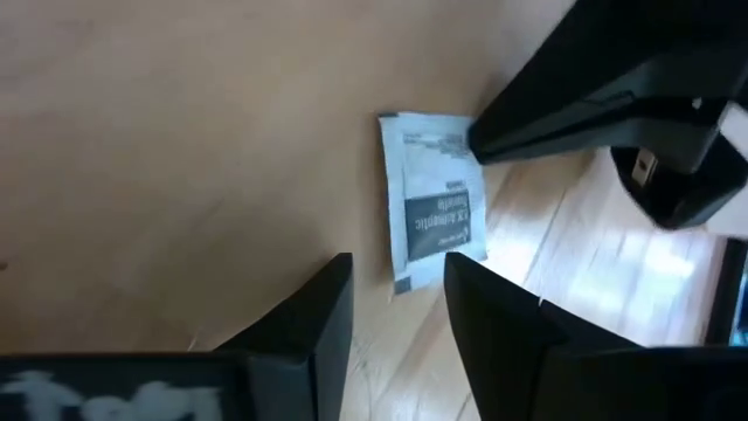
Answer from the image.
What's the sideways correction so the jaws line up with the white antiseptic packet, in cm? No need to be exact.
Right by 1 cm.
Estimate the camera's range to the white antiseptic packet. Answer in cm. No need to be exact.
13 cm.
